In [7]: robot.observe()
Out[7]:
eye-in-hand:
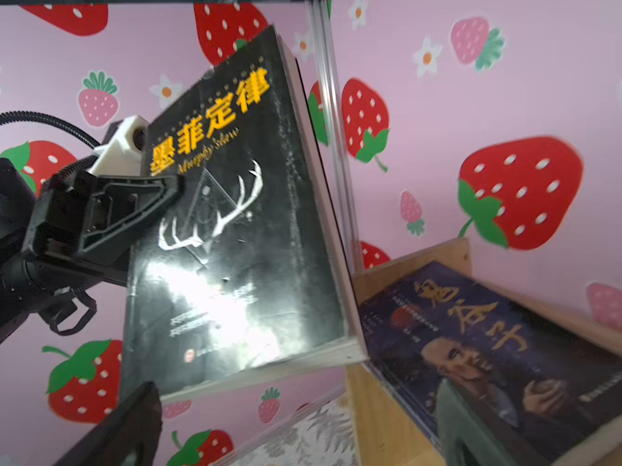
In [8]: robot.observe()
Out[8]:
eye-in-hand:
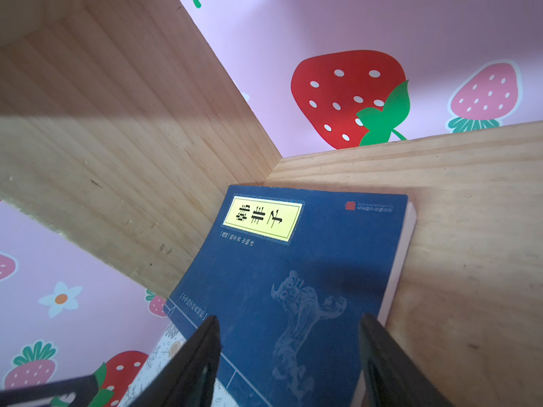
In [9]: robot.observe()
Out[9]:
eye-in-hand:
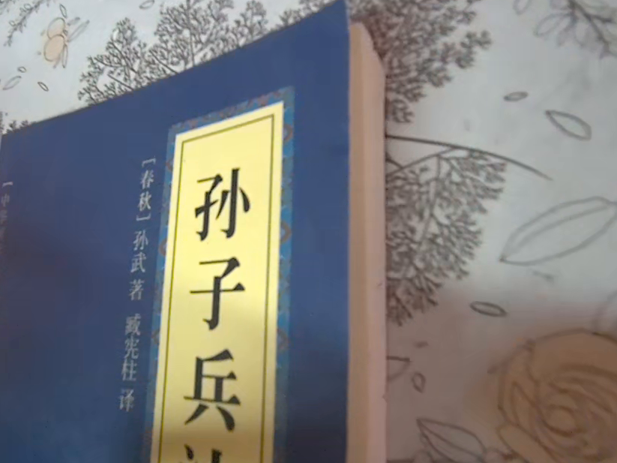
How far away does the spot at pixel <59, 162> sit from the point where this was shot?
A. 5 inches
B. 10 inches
A.
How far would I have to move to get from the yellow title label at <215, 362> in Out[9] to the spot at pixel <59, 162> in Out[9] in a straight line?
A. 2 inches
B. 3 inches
B.
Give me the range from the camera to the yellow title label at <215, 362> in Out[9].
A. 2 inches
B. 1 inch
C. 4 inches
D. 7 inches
C.
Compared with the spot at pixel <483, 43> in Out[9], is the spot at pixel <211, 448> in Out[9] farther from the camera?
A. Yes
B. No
B.
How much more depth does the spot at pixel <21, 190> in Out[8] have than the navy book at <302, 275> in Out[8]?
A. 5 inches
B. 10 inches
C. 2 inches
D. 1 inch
D.
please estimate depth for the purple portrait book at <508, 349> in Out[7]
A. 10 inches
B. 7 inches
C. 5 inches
A.
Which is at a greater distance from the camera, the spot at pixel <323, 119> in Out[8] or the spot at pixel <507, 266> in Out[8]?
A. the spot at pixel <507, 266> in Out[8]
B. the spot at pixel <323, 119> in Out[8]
B.
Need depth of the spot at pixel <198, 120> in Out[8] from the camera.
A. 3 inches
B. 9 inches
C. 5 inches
B.
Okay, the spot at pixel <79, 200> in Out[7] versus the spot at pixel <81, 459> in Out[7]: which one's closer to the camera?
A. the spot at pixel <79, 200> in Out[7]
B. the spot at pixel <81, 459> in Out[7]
B.
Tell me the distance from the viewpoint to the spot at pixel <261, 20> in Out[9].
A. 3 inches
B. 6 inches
B.
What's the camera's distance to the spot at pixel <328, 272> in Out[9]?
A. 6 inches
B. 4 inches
B.
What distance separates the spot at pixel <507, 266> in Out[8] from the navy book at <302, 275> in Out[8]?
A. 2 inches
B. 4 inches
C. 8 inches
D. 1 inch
B.
